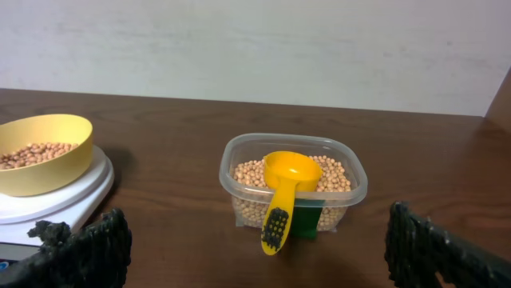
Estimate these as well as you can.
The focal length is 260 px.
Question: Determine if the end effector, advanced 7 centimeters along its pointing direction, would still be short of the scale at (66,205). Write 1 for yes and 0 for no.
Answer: 1

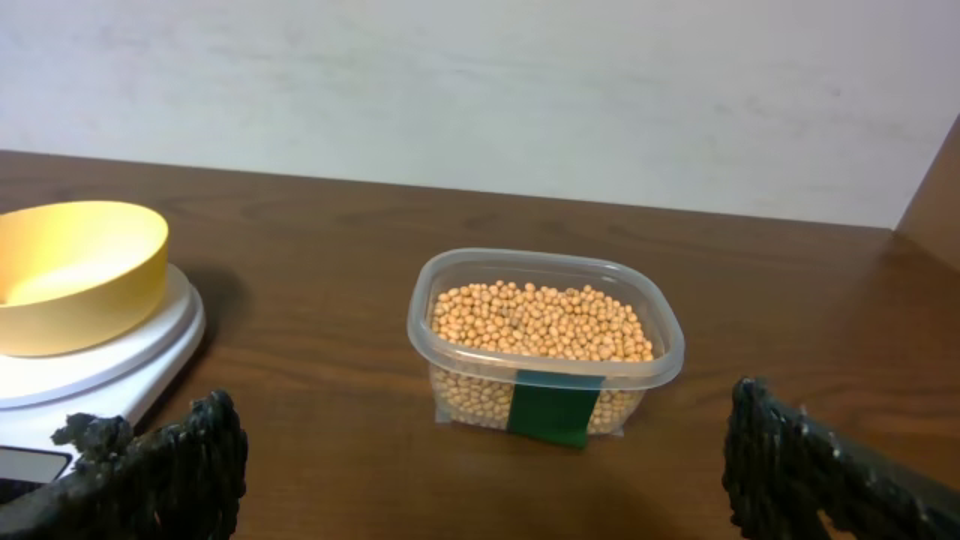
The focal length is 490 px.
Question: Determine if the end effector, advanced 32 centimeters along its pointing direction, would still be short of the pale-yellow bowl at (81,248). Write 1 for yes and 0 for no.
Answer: 0

